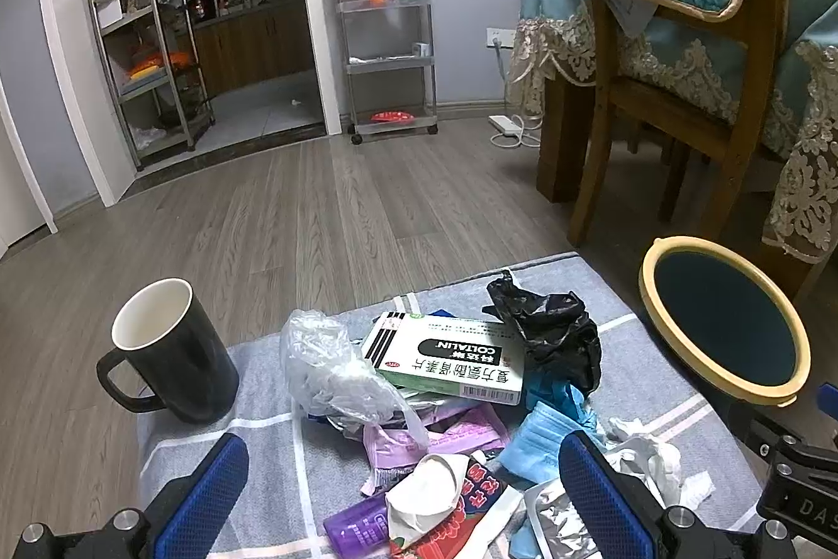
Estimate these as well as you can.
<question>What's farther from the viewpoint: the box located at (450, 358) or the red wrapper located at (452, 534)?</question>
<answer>the box</answer>
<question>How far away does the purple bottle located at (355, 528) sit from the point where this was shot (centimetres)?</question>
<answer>23.2 cm</answer>
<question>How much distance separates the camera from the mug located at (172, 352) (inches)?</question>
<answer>10.1 in</answer>
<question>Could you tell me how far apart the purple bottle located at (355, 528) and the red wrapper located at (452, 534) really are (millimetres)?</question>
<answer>64 mm</answer>
